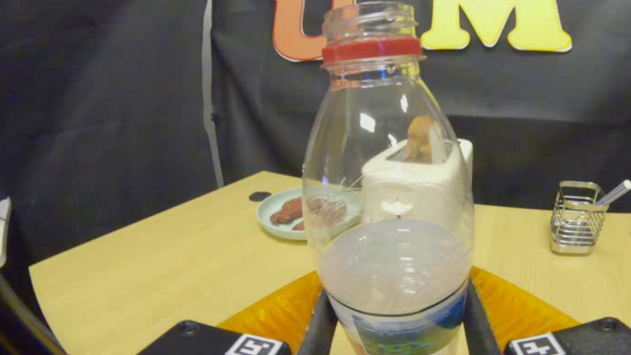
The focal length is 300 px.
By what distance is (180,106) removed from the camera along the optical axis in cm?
97.6

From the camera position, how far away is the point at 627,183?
0.204 m

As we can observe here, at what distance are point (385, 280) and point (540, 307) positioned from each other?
0.063 meters

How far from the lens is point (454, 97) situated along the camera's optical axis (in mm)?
565

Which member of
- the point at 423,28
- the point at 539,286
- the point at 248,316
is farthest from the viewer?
the point at 423,28

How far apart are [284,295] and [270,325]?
0.024m

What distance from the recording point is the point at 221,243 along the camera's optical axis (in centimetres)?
51.0

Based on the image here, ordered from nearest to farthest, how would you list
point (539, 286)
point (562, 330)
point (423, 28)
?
1. point (562, 330)
2. point (539, 286)
3. point (423, 28)

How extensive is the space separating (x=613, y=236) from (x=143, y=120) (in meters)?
1.235

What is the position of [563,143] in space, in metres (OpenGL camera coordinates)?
(0.481, 0.071, -0.444)

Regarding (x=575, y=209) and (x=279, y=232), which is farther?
(x=279, y=232)

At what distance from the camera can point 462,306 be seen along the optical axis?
0.103m

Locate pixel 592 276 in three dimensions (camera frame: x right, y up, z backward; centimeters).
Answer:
(32.8, -15.9, -23.8)

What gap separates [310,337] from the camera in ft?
0.303

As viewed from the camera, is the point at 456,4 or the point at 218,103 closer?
the point at 456,4

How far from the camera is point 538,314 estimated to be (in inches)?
3.01

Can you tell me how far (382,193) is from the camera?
0.274 feet

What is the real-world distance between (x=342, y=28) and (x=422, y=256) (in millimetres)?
84

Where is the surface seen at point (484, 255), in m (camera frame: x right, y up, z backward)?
(0.221, -0.128, -0.353)

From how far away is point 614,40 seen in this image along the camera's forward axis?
0.306 m

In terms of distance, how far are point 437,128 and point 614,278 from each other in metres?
0.387

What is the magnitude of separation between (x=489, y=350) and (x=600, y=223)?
1.224 feet

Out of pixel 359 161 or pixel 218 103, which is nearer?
pixel 359 161
